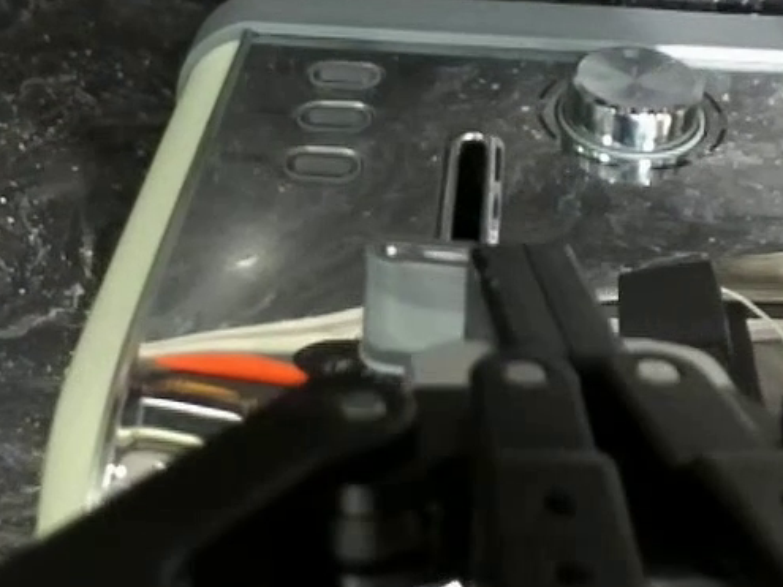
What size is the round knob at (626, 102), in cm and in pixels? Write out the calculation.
Physical span ≈ 3.0 cm
Edges: (559, 102), (703, 102)
Span in the image = 703 - 559 = 144 px
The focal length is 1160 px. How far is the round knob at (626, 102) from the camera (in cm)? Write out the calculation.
Distance from the camera = focal length · physical span / span in the image = 1160 · 3.0 / 144 = 24.2 cm
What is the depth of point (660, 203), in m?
0.24
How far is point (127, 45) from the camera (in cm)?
32.3
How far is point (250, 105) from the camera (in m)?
0.26
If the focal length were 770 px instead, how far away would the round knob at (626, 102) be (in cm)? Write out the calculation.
Distance from the camera = focal length · physical span / span in the image = 770 · 3.0 / 144 = 16.0 cm
